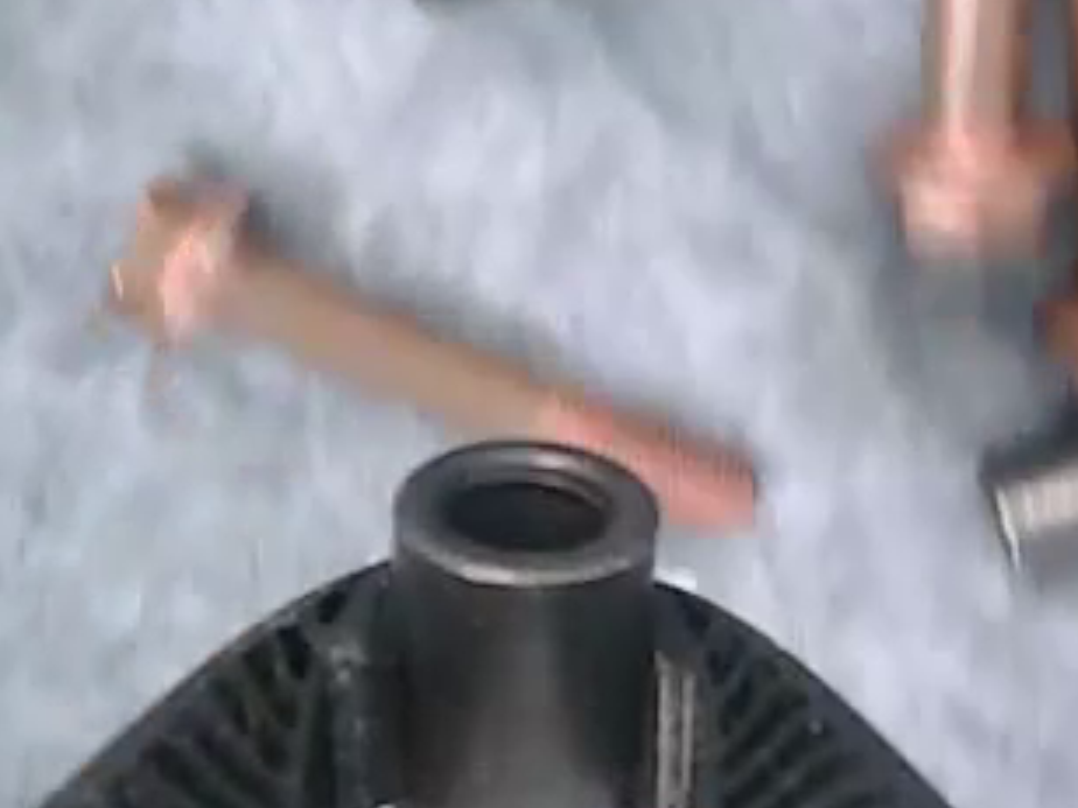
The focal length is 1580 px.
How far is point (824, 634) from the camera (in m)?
0.20
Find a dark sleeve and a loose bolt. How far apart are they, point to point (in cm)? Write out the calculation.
Dark sleeve: at (516, 760), depth ≈ 11.4 cm
Loose bolt: at (411, 358), depth ≈ 18.4 cm
Difference in the image plane ≈ 3.2 cm
Depth difference = 18.4 − 11.4 = 7.0 cm
Distance = √(difference in the image plane² + depth difference²) = √(3.2² + 7.0²) = 7.7 cm
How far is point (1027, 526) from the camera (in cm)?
19.0
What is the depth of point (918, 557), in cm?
19.7
